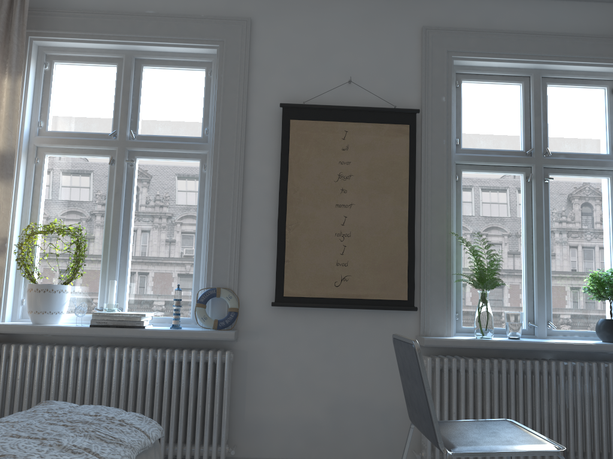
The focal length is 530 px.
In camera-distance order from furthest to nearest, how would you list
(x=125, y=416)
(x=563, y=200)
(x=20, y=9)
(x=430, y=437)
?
(x=563, y=200) > (x=20, y=9) > (x=430, y=437) > (x=125, y=416)

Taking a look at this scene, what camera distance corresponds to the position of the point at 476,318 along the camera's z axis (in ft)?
9.27

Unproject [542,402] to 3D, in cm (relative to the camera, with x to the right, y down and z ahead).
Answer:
(123, 85, 277)

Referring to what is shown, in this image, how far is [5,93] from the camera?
2763 millimetres

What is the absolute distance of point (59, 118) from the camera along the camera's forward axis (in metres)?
3.10

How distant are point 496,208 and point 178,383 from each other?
2.04 meters

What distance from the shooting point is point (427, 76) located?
120 inches

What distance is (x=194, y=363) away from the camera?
270 centimetres

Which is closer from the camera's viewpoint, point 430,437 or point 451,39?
point 430,437

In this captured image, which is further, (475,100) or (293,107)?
(475,100)

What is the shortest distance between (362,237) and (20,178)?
1924mm

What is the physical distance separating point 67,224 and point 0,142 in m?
0.55

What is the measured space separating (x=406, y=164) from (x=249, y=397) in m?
1.54

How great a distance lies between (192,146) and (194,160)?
0.08m

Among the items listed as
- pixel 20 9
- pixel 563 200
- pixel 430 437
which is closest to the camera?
pixel 430 437

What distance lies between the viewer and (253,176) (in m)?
2.97

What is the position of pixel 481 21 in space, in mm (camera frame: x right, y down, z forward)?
(1028, -1282, 3125)

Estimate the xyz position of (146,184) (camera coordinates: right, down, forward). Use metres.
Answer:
(-0.92, -0.31, 3.07)

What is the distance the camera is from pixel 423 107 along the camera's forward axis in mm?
3026

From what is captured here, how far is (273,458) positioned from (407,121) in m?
1.98

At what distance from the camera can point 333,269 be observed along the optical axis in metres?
2.89

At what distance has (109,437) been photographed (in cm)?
125

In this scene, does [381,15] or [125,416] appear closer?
[125,416]
